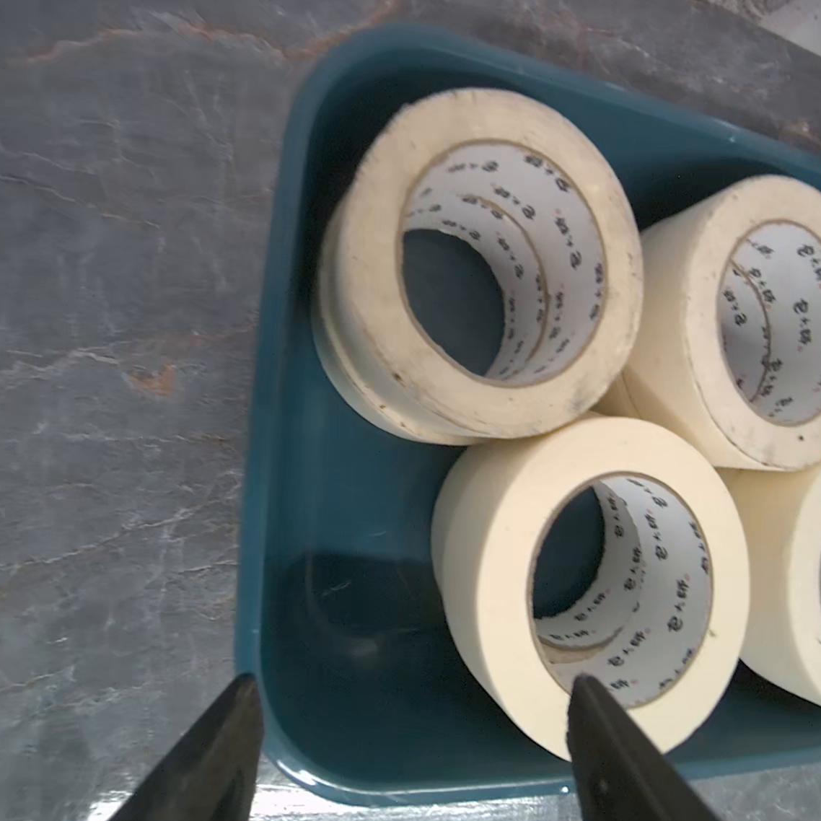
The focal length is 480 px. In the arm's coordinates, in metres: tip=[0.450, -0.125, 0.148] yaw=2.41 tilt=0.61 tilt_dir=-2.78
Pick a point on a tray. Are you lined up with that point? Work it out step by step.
Tray: pixel (274, 376)
Going straight down, the gripper lands at: (322, 565)
Gap right in the image ≈ -0.024 m
Gap up in the image ≈ 0.069 m
Image right, in the arm's axes = (cos(yaw), sin(yaw)) = (cos(2.41), sin(2.41)) = (-0.744, 0.668)
Image up, in the arm's axes = (-sin(yaw), cos(yaw)) = (-0.668, -0.744)
Move = gap right · image right + gap up · image up = -0.024 · (-0.744, 0.668) + 0.069 · (-0.668, -0.744) = (-0.028, -0.067) m
New position = tip + move = (0.450, -0.125) + (-0.028, -0.067) = (0.422, -0.192) m
Distance to move = √((-0.028)² + (-0.067)²) = 0.073 m
Lined up (within 0.02 m)? 0.073 ≥ 0.02, so no
